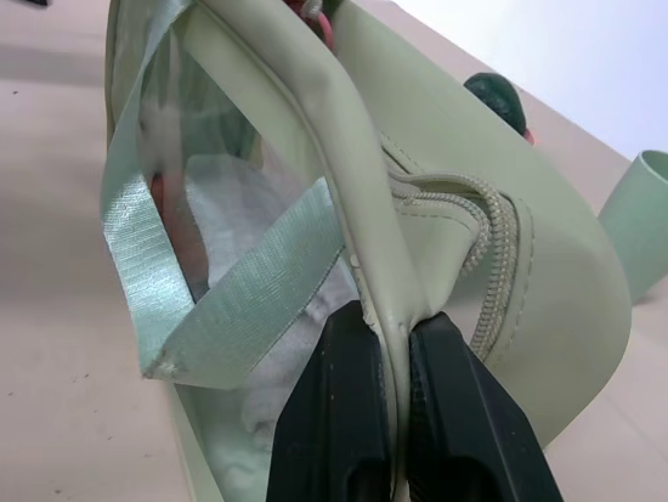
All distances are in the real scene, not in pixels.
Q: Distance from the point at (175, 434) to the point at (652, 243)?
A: About 307 millimeters, straight-line.
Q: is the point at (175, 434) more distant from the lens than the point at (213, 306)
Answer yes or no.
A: yes
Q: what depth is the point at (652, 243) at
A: It's roughly 310 millimeters from the lens.
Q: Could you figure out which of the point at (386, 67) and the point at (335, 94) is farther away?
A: The point at (386, 67) is deeper.
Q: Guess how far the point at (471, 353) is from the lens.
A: Looks like 73 millimeters.
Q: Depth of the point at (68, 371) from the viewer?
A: 205 millimeters or so.
